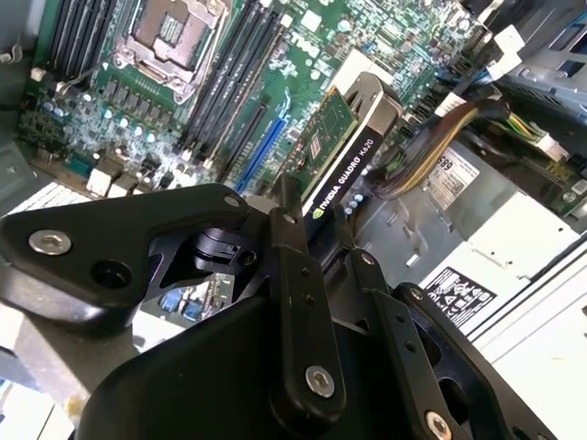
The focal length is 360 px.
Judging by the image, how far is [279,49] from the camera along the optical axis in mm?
308

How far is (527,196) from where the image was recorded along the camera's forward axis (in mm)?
223

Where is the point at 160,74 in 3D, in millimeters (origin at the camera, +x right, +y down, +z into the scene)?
(-114, -126, 313)

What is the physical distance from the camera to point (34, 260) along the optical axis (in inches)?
2.36

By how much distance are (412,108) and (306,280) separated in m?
0.292

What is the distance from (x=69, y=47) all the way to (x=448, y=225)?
0.337 meters

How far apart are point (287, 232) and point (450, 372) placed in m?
0.059

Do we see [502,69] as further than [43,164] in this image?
No

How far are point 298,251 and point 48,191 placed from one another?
306 mm

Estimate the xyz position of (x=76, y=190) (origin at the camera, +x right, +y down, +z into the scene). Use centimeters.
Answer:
(-20.0, -2.7, 33.3)

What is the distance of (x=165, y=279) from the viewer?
0.097 m

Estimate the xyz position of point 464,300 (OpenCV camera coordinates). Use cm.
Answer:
(12.4, 5.9, 26.1)

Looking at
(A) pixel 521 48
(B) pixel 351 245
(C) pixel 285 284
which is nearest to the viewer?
(C) pixel 285 284

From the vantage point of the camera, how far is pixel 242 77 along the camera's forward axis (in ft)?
1.038

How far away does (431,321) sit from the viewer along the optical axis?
0.106 metres

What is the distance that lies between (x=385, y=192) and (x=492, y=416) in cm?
22.5

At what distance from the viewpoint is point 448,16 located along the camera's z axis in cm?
29.9

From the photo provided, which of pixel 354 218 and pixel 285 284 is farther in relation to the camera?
pixel 354 218

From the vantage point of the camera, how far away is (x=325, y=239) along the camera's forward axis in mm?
137

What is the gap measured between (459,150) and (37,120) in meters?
0.377

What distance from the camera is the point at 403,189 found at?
284 mm

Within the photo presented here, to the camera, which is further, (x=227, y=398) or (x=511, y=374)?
(x=511, y=374)

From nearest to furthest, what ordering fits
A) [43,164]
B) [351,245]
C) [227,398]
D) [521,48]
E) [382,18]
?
[227,398] < [351,245] < [521,48] < [382,18] < [43,164]
